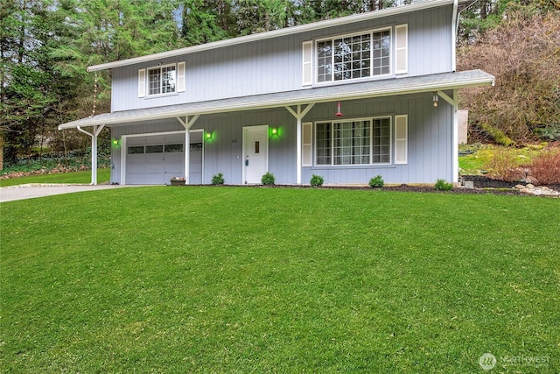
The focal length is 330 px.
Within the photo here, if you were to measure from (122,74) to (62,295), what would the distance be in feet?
42.4

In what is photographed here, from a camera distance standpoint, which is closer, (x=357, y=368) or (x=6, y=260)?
(x=357, y=368)

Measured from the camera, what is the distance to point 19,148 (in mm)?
21250

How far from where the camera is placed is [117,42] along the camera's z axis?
776 inches

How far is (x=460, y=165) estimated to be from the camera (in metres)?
12.5

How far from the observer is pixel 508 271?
3260 mm

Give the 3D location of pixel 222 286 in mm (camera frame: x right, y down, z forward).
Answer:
(-577, 1004, 3281)

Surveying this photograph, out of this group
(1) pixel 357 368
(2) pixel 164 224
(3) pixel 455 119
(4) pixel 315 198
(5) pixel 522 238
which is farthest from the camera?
(3) pixel 455 119

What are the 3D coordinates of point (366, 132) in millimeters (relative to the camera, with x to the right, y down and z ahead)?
(2657, -1673, 10047)

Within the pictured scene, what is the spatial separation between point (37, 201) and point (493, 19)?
75.6 ft

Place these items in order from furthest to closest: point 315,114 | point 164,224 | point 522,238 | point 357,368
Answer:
point 315,114
point 164,224
point 522,238
point 357,368

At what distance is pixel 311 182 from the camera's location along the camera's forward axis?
9523 mm

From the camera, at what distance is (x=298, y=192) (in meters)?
7.81

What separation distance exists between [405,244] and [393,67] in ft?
24.2

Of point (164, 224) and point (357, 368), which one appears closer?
point (357, 368)

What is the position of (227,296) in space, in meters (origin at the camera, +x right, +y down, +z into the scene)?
(-0.49, 1.04, 3.10)

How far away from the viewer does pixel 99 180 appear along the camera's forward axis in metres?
15.3

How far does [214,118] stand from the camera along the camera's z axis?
12.2 m

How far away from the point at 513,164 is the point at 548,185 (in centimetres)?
112

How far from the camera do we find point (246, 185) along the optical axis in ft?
35.6

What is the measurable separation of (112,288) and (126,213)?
3.13 m

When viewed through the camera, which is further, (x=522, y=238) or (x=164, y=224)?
(x=164, y=224)

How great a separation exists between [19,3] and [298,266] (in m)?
26.2
